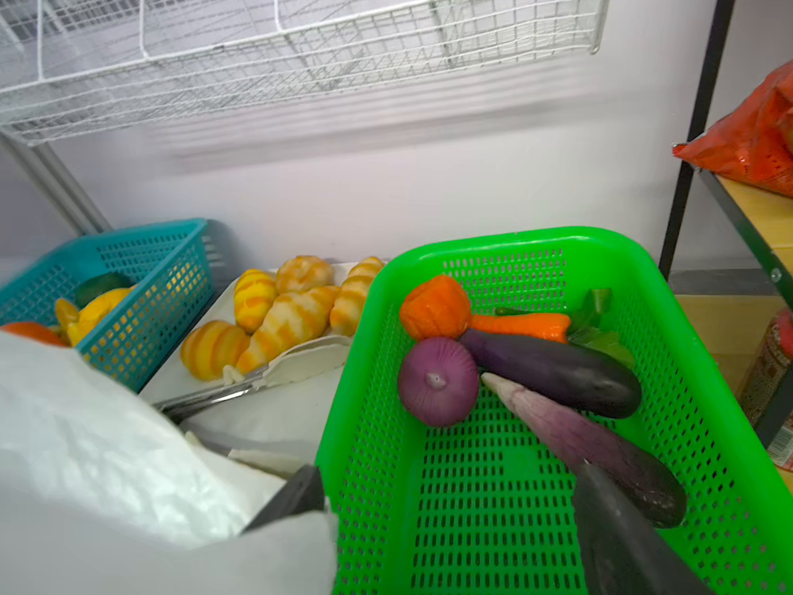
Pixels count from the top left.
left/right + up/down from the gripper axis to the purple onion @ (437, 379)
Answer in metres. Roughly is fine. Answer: It's 0.01 metres left and 0.13 metres down in the gripper's frame.
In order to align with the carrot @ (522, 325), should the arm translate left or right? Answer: Easy: right.
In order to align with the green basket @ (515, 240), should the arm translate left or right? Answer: Easy: right.
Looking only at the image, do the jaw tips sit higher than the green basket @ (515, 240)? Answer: No.
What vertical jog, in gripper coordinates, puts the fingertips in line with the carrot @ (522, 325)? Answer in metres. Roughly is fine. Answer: The TCP, moving up or down in the gripper frame to center on the carrot @ (522, 325), needs to go 0.13 metres down.
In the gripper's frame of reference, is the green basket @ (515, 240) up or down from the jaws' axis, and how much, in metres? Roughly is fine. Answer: You'd move 0.06 metres down.
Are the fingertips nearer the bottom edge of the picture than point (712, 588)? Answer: No.
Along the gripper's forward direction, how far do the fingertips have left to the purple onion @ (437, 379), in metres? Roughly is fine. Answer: 0.19 metres along the approach axis.
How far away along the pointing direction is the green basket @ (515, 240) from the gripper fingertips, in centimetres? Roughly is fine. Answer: Looks like 31 centimetres.
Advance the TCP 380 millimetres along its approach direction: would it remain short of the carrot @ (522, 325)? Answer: No.
